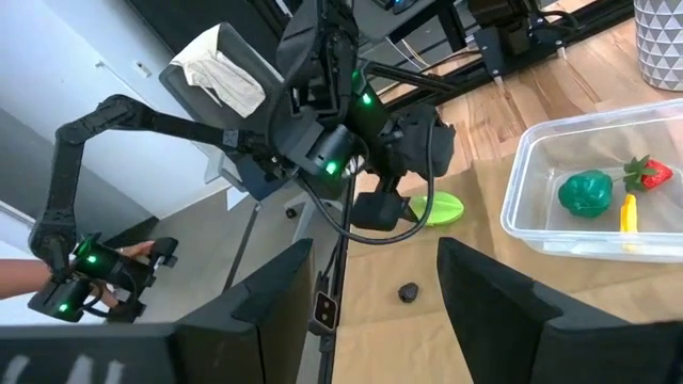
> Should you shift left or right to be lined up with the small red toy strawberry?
right
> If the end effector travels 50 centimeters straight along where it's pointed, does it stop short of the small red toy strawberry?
No.
